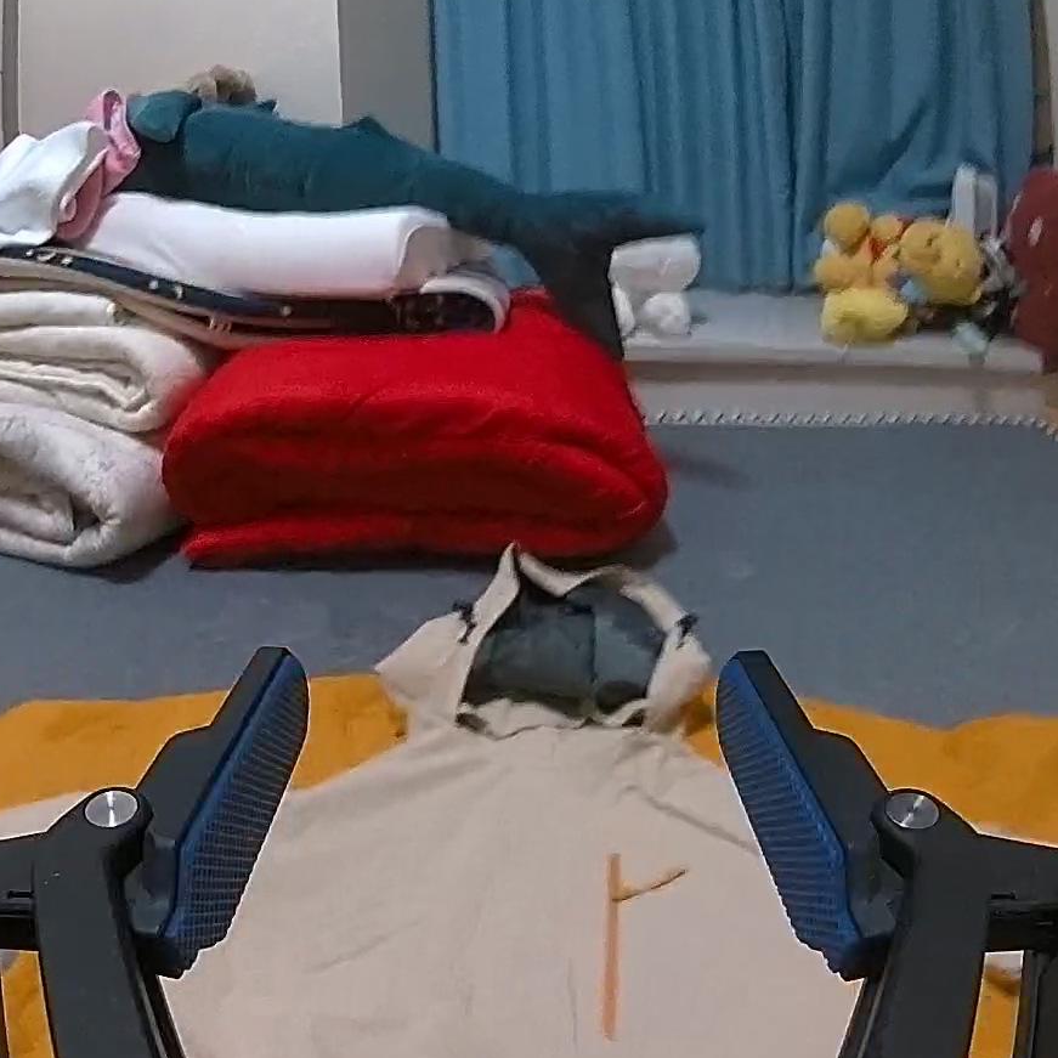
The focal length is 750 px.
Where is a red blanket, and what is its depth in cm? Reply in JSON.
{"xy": [468, 443], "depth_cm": 77.6}
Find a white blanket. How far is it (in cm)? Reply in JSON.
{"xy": [83, 356], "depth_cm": 87.3}
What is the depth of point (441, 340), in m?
0.861
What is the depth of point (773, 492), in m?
1.012
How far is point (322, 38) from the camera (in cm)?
117.3
